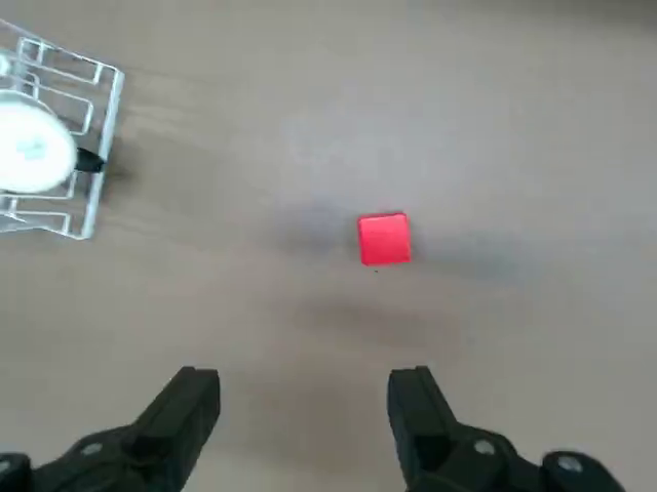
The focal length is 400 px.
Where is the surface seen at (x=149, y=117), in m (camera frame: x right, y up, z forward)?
(-0.233, 0.171, 0.505)

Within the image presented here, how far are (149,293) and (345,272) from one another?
0.880ft

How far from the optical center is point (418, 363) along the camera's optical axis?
1.712ft

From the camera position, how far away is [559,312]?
0.499 metres

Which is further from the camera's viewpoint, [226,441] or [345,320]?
[226,441]

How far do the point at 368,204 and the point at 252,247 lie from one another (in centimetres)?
16.0

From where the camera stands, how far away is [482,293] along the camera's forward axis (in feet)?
1.649

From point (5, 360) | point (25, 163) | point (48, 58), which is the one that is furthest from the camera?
point (5, 360)

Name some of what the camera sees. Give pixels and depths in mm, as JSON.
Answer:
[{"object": "red cube", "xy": [384, 238], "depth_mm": 392}]

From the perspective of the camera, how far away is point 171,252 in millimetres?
527

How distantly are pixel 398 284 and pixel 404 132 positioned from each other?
189 millimetres

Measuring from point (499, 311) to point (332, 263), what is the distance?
22.2 centimetres

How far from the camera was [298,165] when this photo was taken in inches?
19.61

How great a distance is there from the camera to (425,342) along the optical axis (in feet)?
1.697

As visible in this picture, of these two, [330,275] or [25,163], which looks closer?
[25,163]

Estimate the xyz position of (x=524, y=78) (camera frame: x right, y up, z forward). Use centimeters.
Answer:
(22.7, 20.3, 46.4)

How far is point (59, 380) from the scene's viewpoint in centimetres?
56.4

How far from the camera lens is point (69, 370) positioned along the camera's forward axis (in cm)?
56.1
